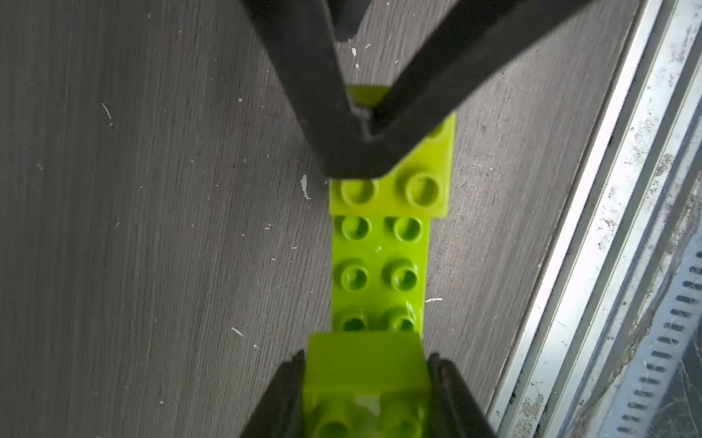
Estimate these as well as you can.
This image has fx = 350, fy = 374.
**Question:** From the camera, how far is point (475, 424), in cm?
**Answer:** 7.2 centimeters

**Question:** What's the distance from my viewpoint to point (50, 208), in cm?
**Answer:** 23.8 centimeters

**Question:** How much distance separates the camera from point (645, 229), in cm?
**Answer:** 24.5 centimeters

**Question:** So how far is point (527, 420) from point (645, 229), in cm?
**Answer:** 16.2 centimeters

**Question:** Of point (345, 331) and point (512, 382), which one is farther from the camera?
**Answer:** Point (512, 382)

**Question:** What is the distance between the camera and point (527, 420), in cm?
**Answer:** 28.8 centimeters

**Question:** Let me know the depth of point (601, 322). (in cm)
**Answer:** 26.5 centimeters

